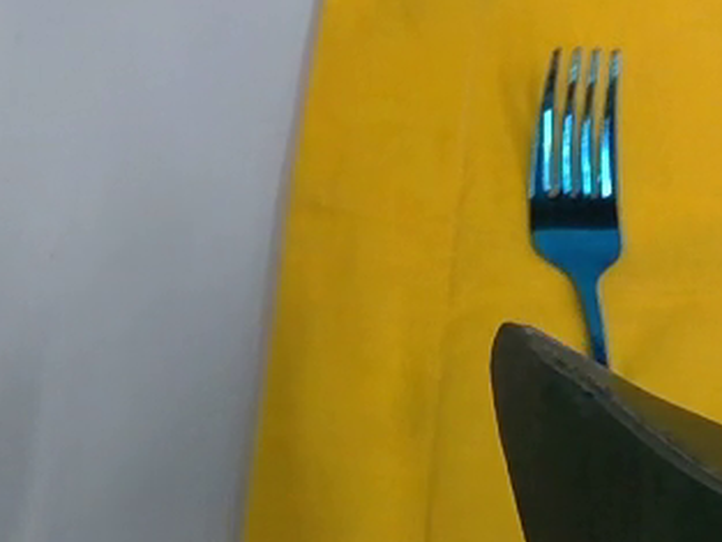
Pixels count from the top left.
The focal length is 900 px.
depth from camera for the fork at pixel column 577, row 167
0.250 metres
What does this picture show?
A shiny fork lies on a yellow surface beside a pale grey area, with a dark gripper finger reaching in from the lower right.
Camera-to-spot at column 554, row 284 range?
0.240 metres
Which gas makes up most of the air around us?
Nitrogen
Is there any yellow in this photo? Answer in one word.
Yes
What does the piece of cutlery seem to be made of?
It seems to be made of shiny metal.
please estimate depth for the spot at column 483, row 259
0.240 metres
